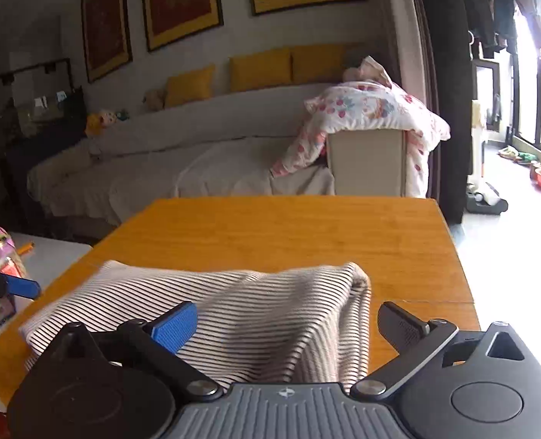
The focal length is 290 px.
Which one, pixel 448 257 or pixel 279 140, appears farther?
pixel 279 140

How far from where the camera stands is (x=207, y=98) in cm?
172.8

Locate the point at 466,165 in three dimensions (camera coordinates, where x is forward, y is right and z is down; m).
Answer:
(1.145, 0.950, -0.284)

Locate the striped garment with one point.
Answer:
[225, 304]

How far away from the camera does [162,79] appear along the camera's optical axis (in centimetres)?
186.3

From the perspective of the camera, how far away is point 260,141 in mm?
1343

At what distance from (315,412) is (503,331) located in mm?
73

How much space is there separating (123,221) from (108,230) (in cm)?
31.3

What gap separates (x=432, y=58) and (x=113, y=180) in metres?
1.630

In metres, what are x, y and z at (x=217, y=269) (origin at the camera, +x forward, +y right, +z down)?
(0.356, -0.068, 0.062)

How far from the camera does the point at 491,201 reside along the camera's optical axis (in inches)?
52.80

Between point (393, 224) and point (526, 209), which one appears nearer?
point (393, 224)

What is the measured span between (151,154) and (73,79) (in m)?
1.764

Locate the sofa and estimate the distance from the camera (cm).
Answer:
(191, 162), 123.5 cm

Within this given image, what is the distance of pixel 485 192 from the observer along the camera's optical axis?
1.381m

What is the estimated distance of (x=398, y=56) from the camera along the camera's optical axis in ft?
2.950

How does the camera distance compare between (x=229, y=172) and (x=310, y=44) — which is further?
(x=310, y=44)

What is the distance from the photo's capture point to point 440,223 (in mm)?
376

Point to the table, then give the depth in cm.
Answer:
[302,231], 41.4 cm

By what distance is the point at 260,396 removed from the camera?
0.052m
